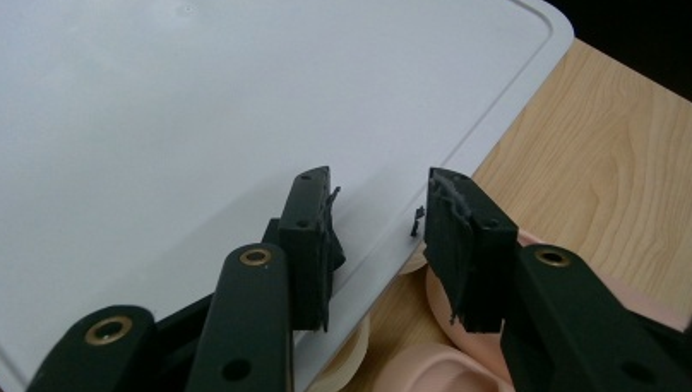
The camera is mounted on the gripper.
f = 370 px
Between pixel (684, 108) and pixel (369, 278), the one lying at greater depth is pixel (684, 108).
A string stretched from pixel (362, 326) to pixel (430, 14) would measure sixteen centimetres.
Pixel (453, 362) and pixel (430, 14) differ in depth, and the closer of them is pixel (430, 14).
